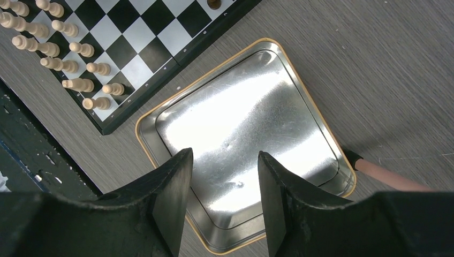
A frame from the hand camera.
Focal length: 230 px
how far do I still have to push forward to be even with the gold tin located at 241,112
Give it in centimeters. 11.9cm.
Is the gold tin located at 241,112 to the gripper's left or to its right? Right.
